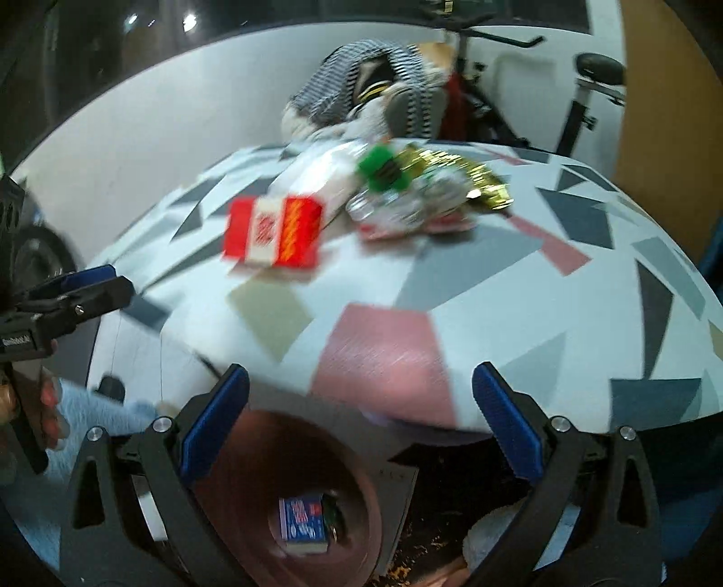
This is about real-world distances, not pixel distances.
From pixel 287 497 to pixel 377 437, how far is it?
0.240 meters

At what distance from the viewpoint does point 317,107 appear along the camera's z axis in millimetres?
848

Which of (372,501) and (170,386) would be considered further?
(170,386)

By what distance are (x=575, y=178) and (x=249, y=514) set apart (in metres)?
0.810

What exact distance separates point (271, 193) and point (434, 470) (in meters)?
0.552

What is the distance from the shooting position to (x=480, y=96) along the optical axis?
881mm

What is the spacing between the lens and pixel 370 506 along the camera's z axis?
0.676 feet

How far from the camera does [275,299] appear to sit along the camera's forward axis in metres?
0.203

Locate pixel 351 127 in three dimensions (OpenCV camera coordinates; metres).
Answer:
(-0.034, -0.512, 0.770)

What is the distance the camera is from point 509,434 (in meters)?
0.072

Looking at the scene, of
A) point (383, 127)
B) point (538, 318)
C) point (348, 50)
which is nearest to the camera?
point (538, 318)

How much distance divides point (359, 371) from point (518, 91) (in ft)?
4.768

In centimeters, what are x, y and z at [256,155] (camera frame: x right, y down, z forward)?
(-26.5, -33.8, 60.7)

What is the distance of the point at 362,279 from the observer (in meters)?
0.207

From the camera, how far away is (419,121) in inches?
27.78

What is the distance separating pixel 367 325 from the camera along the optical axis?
0.571ft

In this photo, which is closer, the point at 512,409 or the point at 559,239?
the point at 512,409
